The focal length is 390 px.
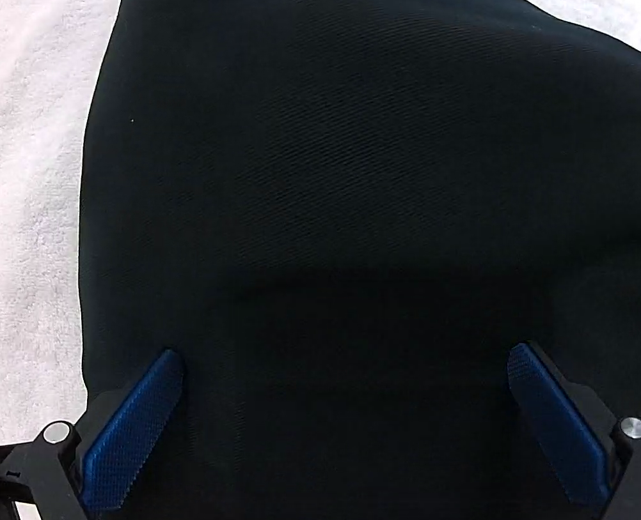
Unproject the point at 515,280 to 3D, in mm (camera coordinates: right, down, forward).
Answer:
(64, 7, 118)

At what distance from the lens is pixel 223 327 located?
4.71 inches

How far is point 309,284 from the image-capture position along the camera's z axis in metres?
0.116

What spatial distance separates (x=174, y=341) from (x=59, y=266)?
0.054 meters

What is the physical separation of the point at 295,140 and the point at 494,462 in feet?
0.415

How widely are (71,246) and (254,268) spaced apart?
0.241 feet

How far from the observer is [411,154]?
0.380ft

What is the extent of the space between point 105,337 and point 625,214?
7.86 inches

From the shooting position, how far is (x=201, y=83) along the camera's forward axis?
0.120 metres

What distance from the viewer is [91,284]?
12.6 cm

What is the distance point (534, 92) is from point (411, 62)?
48 millimetres

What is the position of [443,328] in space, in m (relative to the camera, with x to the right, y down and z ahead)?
(0.038, 0.022, 0.119)

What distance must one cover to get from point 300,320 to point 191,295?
35 mm

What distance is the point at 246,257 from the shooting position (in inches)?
4.59

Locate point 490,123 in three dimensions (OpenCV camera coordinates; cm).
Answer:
(5.6, -4.5, 11.7)

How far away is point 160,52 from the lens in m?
0.122

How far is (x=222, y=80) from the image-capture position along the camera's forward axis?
0.391 ft

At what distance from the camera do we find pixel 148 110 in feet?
0.402
